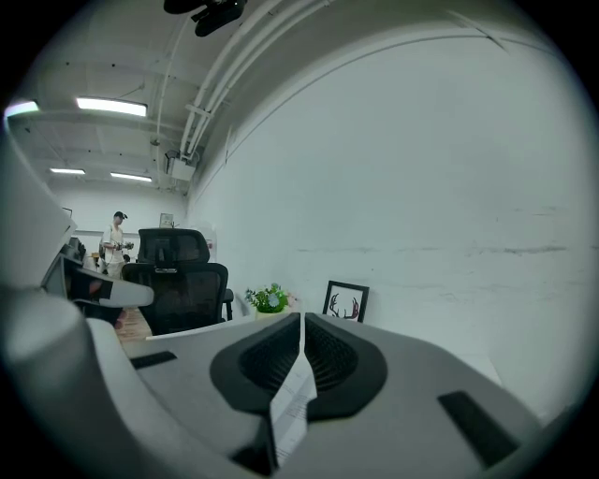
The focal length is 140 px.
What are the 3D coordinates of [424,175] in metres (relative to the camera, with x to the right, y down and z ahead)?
(0.370, -0.201, 0.321)

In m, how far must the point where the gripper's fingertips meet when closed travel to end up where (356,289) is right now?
0.392

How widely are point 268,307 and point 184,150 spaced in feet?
10.977

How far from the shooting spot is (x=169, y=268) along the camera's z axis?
1.486 feet

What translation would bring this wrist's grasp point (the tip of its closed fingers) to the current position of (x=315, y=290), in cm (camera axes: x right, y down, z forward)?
(6.9, 14.6, 46.1)

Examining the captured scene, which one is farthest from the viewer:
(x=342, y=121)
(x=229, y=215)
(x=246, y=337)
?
(x=229, y=215)

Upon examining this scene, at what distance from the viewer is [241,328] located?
0.076 m

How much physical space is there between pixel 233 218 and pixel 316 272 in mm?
970

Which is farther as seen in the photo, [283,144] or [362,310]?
[283,144]

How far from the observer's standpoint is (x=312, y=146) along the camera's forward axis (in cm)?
62.0

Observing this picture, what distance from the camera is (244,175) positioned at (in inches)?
43.28

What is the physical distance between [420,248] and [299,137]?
30.66 inches

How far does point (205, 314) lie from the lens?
0.622 metres

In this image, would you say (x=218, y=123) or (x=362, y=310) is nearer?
(x=362, y=310)

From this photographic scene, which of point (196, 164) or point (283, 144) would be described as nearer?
point (283, 144)

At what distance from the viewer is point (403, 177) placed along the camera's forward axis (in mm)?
364

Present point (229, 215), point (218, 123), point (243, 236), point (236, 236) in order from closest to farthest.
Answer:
1. point (243, 236)
2. point (236, 236)
3. point (229, 215)
4. point (218, 123)

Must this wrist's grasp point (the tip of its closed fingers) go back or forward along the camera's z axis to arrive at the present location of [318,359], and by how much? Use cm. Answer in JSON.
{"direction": "back", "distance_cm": 2.5}

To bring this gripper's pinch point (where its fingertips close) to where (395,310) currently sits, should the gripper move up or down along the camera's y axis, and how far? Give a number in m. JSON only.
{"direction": "down", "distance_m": 0.155}

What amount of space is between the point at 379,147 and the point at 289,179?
0.453m

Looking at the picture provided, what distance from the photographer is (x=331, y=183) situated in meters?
0.541

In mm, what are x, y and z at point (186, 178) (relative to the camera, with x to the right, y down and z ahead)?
(-3093, -1744, 3032)

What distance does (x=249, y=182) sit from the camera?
1.026 m

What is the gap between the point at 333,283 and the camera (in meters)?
0.500

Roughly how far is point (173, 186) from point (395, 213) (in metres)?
6.614

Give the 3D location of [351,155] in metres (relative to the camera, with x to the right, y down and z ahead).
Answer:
(0.197, -0.338, 0.484)

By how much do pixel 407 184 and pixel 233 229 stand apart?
4.020ft
